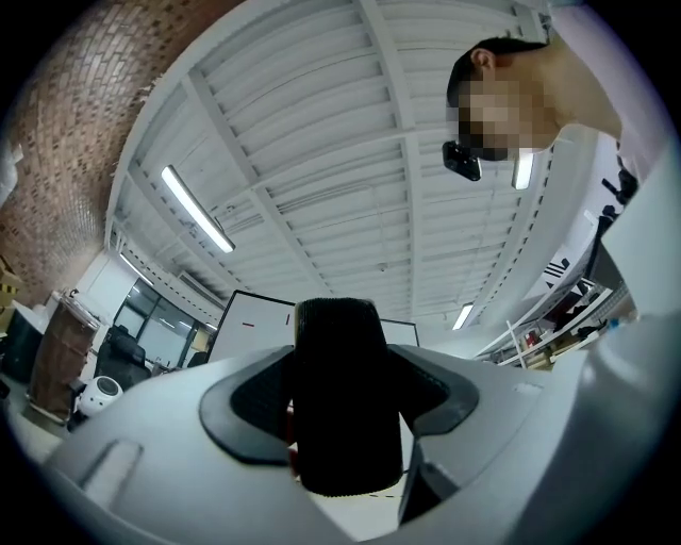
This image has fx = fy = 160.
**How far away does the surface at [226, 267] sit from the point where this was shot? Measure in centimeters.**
268 centimeters

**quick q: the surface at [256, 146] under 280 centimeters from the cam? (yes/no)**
yes

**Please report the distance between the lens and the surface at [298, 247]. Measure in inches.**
83 inches

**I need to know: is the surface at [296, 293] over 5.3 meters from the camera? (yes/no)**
no

